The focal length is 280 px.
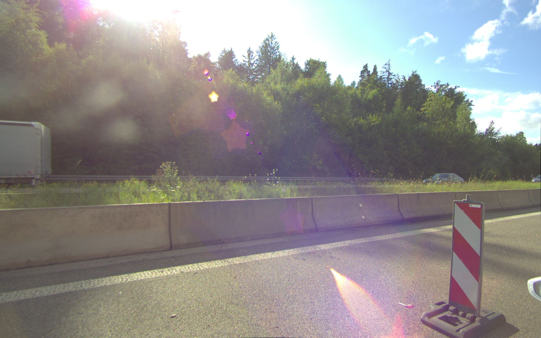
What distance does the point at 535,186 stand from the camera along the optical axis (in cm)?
1517

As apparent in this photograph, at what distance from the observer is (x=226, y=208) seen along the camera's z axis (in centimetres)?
599

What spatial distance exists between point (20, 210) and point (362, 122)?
44.9 meters

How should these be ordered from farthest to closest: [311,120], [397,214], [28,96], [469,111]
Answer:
[469,111] → [311,120] → [28,96] → [397,214]

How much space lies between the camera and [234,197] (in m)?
6.54

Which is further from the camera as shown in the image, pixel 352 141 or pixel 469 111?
pixel 469 111

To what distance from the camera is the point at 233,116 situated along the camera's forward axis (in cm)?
2863

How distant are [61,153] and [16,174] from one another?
192 cm

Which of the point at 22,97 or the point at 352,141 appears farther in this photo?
the point at 352,141

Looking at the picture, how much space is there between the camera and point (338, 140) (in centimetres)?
3519

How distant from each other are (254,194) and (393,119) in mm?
44044

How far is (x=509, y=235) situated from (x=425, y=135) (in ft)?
153

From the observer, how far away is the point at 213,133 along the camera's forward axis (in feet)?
91.1

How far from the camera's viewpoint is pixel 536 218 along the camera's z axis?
932 centimetres

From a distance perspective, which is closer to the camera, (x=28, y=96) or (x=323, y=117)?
(x=28, y=96)

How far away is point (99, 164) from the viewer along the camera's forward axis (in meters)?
22.6

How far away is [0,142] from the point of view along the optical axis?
12562 mm

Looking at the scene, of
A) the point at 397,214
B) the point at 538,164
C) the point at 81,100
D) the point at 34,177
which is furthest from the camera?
the point at 538,164

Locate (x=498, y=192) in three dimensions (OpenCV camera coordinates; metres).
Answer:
(10.39, 0.96, 12.76)

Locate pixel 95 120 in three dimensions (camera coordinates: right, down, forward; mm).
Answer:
(-15244, -4158, 23854)

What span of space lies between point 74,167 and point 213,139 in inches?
589

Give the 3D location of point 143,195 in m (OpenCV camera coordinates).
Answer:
(-2.57, 0.47, 5.52)

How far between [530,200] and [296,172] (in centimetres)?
2238
